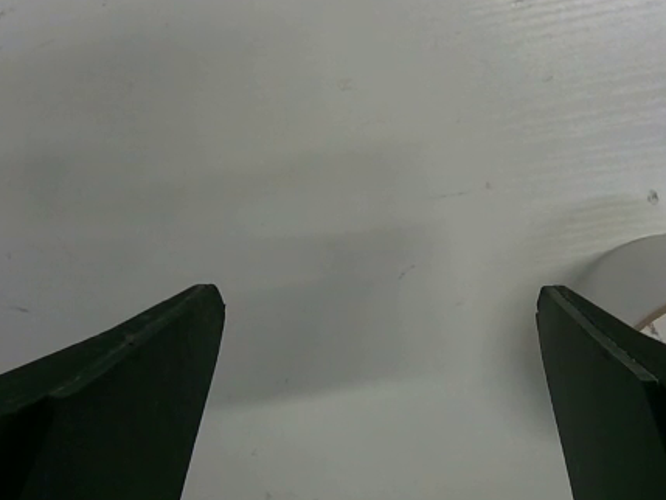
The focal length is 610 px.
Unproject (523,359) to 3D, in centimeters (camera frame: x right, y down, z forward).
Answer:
(7.6, 4.3, 23.5)

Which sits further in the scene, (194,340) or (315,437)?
(315,437)

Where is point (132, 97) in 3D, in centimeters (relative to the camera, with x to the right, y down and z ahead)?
(-6.7, -5.2, 21.2)

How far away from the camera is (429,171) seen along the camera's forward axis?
212mm

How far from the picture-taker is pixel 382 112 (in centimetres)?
20.6

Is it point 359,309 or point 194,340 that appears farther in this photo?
point 359,309

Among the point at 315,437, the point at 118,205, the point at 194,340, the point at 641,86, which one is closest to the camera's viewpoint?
the point at 194,340

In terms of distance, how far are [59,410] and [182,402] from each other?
45mm

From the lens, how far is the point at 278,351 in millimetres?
242

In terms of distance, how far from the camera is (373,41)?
0.650 ft

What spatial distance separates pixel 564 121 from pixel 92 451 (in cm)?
17.3

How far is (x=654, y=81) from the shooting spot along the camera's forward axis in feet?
0.63

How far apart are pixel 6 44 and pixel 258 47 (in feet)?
0.27

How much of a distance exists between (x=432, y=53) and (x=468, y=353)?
0.12 m

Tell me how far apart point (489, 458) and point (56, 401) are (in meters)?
0.21

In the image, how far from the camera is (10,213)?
23.1 centimetres

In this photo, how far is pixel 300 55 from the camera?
20.2 cm

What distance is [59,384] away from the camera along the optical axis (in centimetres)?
9.2

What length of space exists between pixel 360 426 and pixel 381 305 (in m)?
0.06

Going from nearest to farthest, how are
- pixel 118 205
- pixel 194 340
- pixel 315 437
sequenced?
pixel 194 340
pixel 118 205
pixel 315 437

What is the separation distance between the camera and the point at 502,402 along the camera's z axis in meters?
0.24

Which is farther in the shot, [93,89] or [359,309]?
[359,309]

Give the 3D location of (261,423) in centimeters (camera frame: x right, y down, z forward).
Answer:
(-2.8, 7.1, 25.5)
